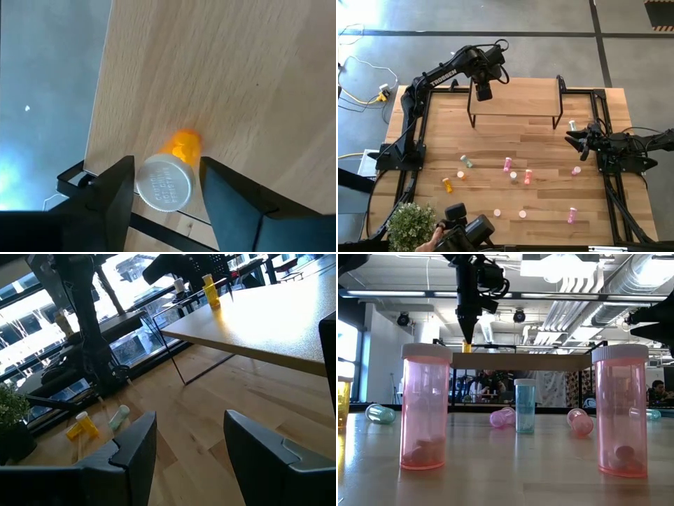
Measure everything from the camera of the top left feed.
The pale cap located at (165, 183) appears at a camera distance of 10.2 centimeters.
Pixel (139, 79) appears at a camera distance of 15.4 centimeters.
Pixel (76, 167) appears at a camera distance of 18.4 centimeters.
